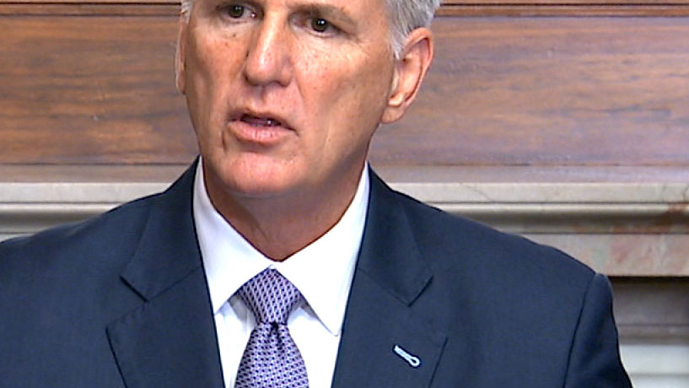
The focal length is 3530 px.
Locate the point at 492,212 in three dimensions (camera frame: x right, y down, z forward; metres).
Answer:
(0.22, 0.03, 5.33)

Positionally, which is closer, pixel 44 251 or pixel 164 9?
pixel 44 251

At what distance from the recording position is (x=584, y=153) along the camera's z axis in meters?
6.03

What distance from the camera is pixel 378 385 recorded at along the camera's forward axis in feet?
12.3

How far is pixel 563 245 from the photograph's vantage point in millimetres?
5398

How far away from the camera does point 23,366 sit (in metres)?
3.74

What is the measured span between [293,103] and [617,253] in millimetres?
1804

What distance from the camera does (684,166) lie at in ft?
19.7

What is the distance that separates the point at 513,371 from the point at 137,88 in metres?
2.27

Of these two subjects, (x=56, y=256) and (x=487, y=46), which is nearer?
(x=56, y=256)

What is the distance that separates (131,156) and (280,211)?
219cm

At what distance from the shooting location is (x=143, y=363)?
3.76 meters

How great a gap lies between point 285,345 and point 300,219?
6.5 inches

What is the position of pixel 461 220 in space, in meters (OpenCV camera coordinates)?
(0.14, 0.03, 4.18)

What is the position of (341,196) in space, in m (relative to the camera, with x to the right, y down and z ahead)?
(0.00, 0.00, 3.94)

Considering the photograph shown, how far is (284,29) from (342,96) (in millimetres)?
114

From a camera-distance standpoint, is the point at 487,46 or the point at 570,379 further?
the point at 487,46

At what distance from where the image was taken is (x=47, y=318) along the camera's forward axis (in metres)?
3.80

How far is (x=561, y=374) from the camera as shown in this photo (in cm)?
388

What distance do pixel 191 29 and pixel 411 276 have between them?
1.30 feet

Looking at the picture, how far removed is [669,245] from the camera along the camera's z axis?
5406 mm
